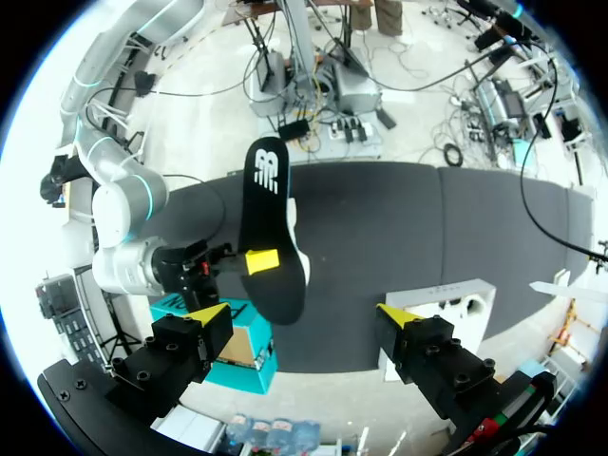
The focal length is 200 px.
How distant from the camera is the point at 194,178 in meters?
1.421

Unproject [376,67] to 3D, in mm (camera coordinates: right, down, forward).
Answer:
(581, -1339, 1133)

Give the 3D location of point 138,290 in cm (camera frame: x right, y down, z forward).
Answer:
(-27.2, 9.3, 23.4)

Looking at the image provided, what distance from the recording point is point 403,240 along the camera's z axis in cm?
52.9

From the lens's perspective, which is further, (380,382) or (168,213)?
(380,382)

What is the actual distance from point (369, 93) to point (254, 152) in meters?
1.026

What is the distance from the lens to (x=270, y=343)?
1.917 ft

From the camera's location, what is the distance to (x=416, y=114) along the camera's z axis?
113.9 cm

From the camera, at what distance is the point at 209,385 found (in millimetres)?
1667

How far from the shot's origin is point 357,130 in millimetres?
1078

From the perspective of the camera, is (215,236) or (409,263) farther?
(215,236)

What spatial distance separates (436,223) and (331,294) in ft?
1.268

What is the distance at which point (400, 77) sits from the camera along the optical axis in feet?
3.663

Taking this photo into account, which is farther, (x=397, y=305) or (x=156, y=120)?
(x=156, y=120)

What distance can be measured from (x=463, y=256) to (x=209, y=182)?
870 mm

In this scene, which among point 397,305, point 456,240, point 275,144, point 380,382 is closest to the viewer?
point 275,144

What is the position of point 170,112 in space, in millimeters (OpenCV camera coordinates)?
(-1370, -1231, 1424)

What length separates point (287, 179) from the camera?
0.785 feet

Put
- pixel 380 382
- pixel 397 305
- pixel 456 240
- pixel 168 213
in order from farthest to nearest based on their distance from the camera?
pixel 380 382 > pixel 168 213 > pixel 456 240 > pixel 397 305

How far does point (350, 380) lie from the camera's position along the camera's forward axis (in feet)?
4.625

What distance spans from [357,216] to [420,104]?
1345mm

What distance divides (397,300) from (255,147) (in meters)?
0.501

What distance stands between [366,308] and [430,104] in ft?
5.185
